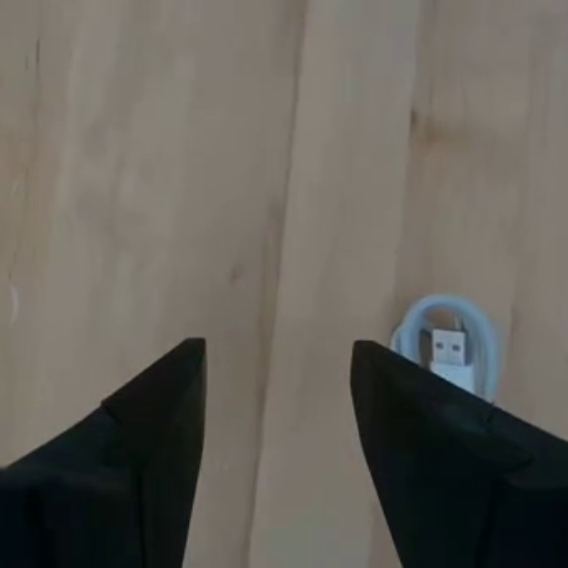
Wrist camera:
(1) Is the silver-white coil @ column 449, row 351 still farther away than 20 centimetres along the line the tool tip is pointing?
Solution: no
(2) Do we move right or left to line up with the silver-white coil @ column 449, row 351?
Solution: right
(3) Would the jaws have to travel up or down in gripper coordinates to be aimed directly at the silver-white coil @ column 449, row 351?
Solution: down
